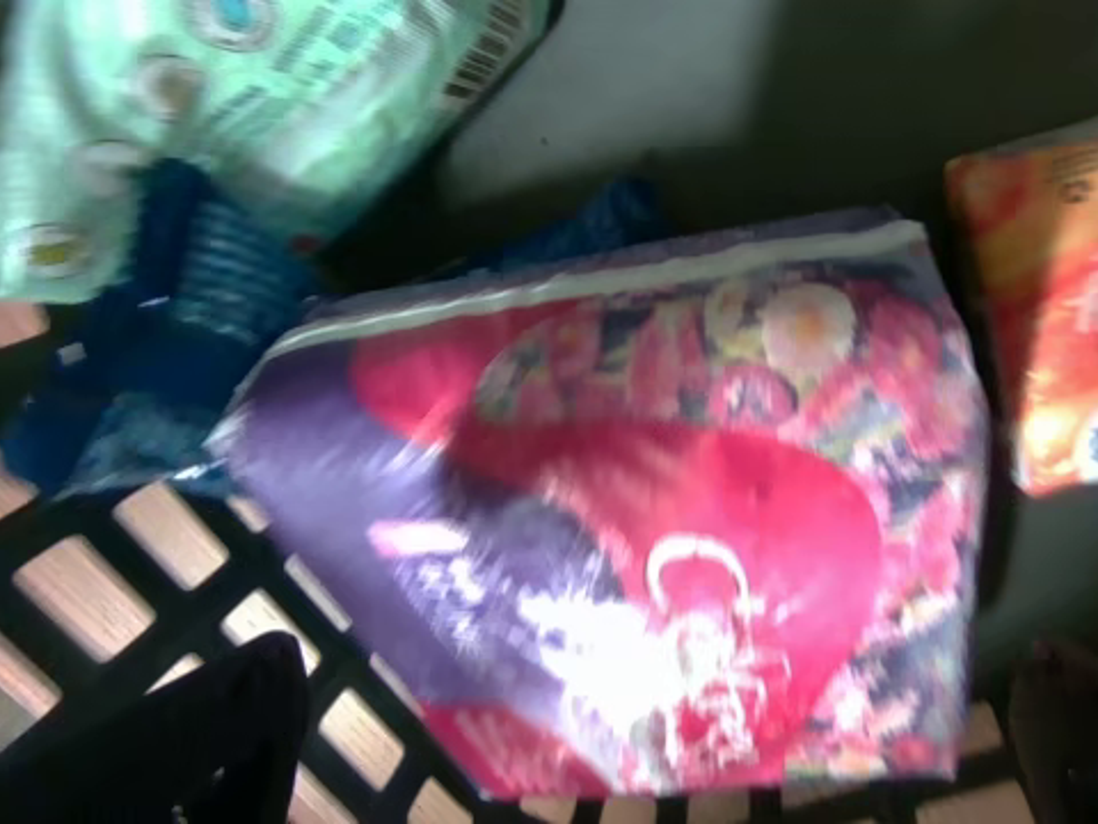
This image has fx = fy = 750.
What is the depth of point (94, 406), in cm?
12.8
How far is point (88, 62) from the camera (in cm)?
11.4
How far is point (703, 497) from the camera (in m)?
0.116
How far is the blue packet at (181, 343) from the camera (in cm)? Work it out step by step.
Actual size ≈ 5.7 cm
Endpoints: (101, 491), (251, 218)
Size in the image = sqrt((251 - 101)^2 + (491 - 218)^2) = 311 px
Distance from the camera = focal length * actual size / size in the image = 750 * 5.7 / 311 = 13.7 cm
